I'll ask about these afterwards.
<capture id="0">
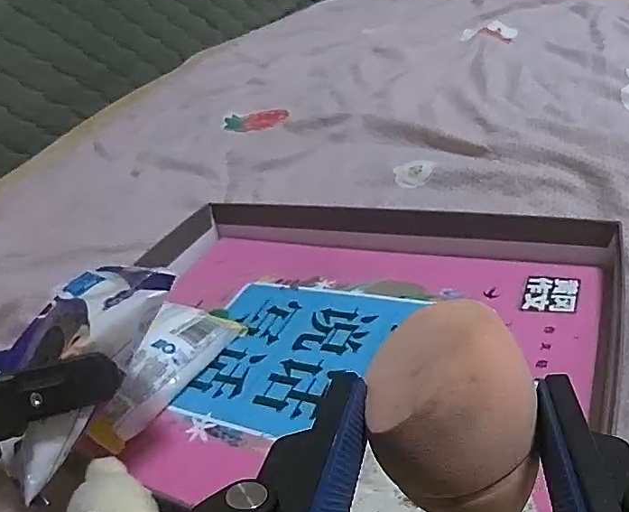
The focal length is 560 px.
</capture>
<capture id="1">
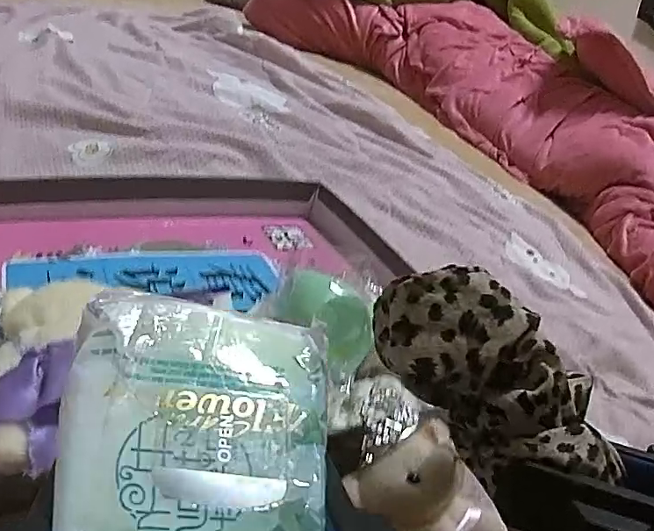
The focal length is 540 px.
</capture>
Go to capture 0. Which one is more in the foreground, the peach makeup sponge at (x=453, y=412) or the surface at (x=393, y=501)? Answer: The peach makeup sponge at (x=453, y=412)
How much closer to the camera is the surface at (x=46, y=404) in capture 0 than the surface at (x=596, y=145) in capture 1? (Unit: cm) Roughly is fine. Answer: 58 centimetres
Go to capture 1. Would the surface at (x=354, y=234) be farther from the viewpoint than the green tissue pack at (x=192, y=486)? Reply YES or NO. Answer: YES
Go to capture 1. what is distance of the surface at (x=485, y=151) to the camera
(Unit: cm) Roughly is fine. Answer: About 88 centimetres
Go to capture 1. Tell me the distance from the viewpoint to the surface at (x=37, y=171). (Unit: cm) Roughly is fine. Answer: About 36 centimetres
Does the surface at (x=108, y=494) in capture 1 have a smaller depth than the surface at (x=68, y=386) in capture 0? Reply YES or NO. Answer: YES
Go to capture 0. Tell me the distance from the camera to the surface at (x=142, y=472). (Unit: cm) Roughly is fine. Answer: About 26 centimetres
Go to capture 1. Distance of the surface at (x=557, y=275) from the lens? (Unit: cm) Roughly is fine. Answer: About 51 centimetres
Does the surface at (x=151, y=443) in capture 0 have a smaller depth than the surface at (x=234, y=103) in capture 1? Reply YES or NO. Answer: YES
